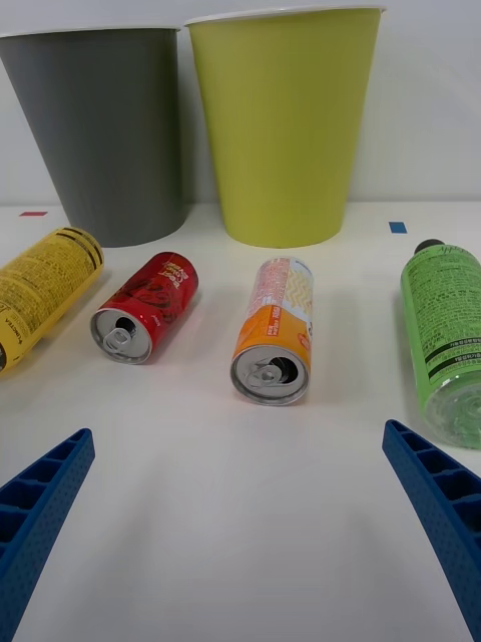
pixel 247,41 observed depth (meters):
0.344
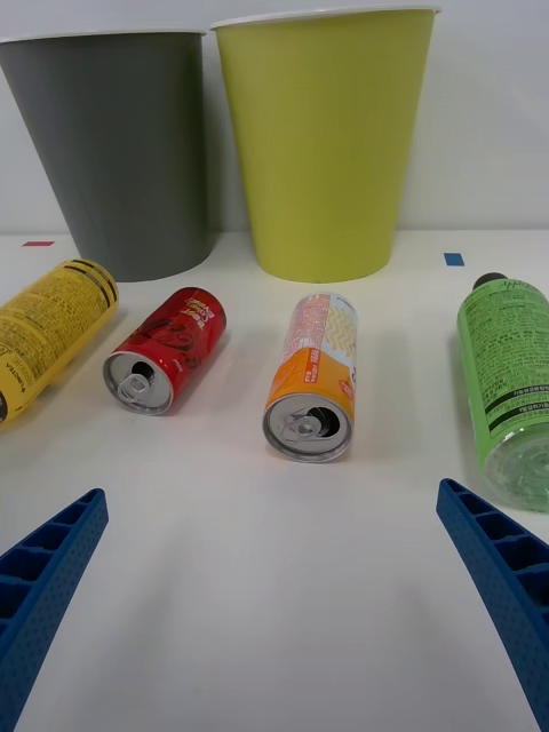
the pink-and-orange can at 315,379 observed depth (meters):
0.254
